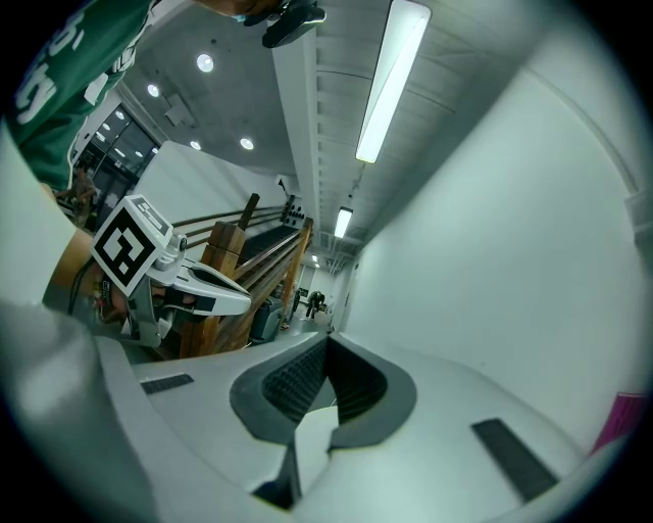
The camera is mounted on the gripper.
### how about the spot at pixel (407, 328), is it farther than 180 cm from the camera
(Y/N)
N

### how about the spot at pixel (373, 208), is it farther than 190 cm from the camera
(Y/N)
Y

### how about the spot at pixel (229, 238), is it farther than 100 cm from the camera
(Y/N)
N

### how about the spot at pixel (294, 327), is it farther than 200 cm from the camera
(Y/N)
Y

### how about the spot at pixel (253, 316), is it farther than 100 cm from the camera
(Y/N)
Y

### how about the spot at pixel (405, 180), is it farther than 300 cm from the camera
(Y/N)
N

